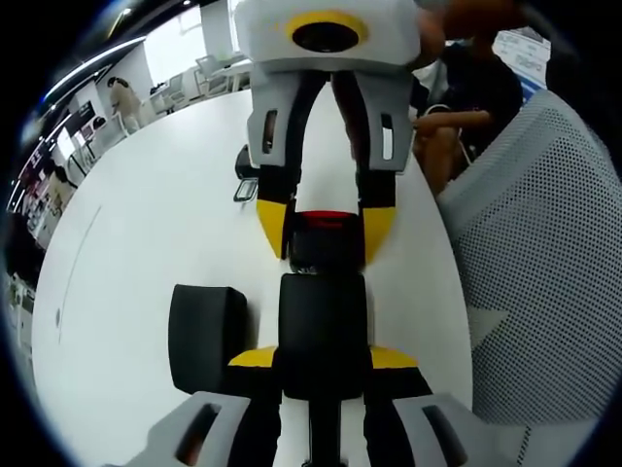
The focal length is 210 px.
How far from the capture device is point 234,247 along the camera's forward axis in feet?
0.55

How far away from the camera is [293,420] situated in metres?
0.10

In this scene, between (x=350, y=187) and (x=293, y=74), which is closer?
(x=293, y=74)

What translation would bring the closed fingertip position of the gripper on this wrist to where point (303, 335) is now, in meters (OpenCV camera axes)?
(-0.012, -0.012, -0.012)

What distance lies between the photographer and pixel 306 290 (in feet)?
0.38

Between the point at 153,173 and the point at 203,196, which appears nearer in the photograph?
the point at 203,196

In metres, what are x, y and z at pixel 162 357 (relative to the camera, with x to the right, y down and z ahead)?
(-0.130, 0.090, 0.116)

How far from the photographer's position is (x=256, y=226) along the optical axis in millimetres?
177

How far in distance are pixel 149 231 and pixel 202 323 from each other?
0.523 ft

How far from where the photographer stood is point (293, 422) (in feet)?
0.33

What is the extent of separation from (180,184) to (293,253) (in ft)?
0.65

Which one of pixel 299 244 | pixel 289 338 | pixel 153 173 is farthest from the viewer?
pixel 153 173

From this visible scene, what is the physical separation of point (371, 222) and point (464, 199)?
125mm

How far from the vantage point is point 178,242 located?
17.0 cm

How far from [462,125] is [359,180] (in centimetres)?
83.2

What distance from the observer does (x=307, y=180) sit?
20.5cm

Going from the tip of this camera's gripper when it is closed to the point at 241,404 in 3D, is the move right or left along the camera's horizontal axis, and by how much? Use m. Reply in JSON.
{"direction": "left", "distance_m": 0.031}

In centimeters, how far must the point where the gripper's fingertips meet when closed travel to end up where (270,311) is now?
4.8

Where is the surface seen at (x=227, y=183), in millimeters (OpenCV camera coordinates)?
(-104, -74, 208)

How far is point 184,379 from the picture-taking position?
3.58 inches

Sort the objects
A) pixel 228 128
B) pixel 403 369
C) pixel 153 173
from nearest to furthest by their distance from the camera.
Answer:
pixel 403 369
pixel 153 173
pixel 228 128

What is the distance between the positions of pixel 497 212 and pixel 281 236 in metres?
0.19

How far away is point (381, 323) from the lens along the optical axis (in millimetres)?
135

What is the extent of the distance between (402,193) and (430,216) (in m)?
0.04

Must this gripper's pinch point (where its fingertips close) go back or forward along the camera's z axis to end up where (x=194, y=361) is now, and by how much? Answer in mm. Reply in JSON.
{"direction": "back", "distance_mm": 19}

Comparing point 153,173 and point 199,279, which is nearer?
point 199,279

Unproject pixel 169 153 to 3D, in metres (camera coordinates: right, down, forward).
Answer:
(-0.265, -0.168, 0.263)
